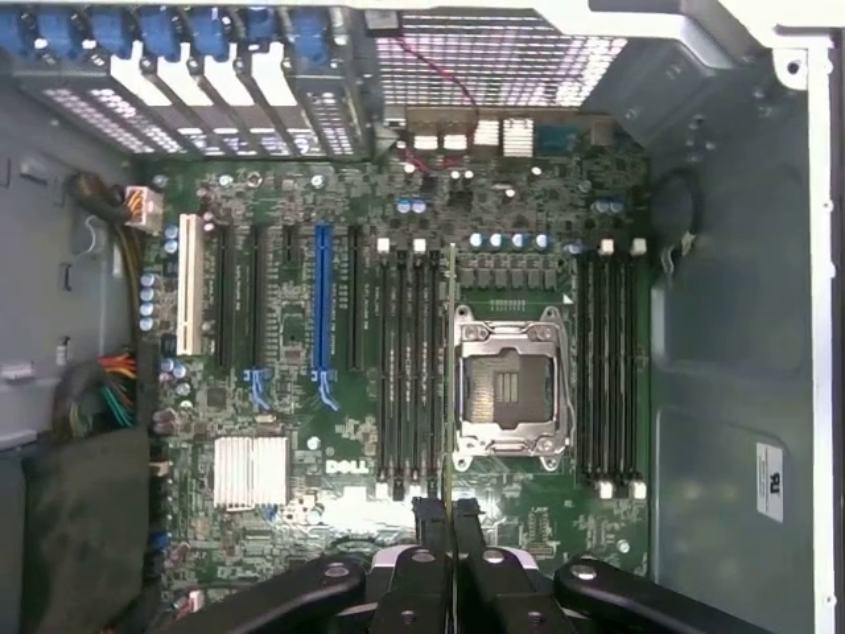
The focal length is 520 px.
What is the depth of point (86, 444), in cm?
24.7
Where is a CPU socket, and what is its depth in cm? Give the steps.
Position in the image: (511, 392)
Edges: (512, 321), (512, 455)
Apparent size = 455 - 321 = 134 px
Actual size: about 8.3 cm
Depth = focal length * actual size / apparent size = 520 * 8.3 / 134 = 32.2 cm
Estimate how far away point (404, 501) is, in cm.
32.4
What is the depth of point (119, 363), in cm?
29.1
